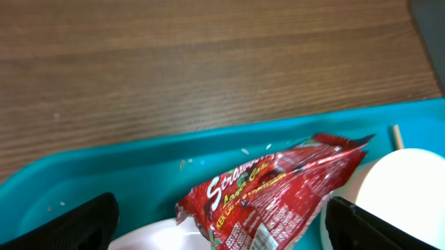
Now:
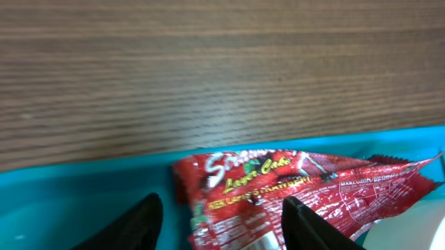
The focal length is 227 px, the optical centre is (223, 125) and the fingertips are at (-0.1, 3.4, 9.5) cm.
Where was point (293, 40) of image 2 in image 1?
[264, 43]
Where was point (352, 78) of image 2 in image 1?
[314, 70]
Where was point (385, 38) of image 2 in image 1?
[341, 36]
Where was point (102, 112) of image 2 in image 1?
[115, 109]
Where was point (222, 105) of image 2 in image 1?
[208, 98]
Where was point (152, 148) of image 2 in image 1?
[156, 134]
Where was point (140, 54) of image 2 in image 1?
[139, 62]
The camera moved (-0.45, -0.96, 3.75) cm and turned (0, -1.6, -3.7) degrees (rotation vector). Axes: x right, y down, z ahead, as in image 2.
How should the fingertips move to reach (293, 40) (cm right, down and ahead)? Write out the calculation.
Same point in image 1: (264, 43)
Lens distortion: small
Without the rotation = (264, 43) rotated by (0, 1.6, 3.7) degrees = (276, 46)
Parallax in x = 276 - 293 = -17 px
Pixels from centre = 276 - 223 = 53 px
Depth = (focal length * move right - pixels from centre * move ahead) / parallax = (227 * (-0.45) - 53 * 3.75) / (-17) = (-102.15 - 198.75) / (-17) = -300.9 / (-17) = 17.7 cm
Right of the camera ≈ 5.6 cm
Down from the camera ≈ -6.7 cm
Offset = (right, down, depth) - fingertips = (5.6, -6.7, 17.7) - (-0.1, 3.4, 9.5) = (5.7, -10.1, 8.2) cm
Between the fingers? no
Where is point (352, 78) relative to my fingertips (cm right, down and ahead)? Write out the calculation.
Same point in image 1: (314, 70)
Lens distortion: small
Without the rotation = (314, 70) rotated by (0, 1.6, 3.7) degrees = (325, 76)
Parallax in x = 325 - 352 = -27 px
Pixels from centre = 325 - 223 = 102 px
Depth = (focal length * move right - pixels from centre * move ahead) / parallax = (227 * (-0.45) - 102 * 3.75) / (-27) = (-102.15 - 382.5) / (-27) = -484.65 / (-27) = 17.9 cm
Right of the camera ≈ 10.3 cm
Down from the camera ≈ -3.8 cm
Offset = (right, down, depth) - fingertips = (10.3, -3.8, 17.9) - (-0.1, 3.4, 9.5) = (10.4, -7.2, 8.4) cm
Between the fingers? no
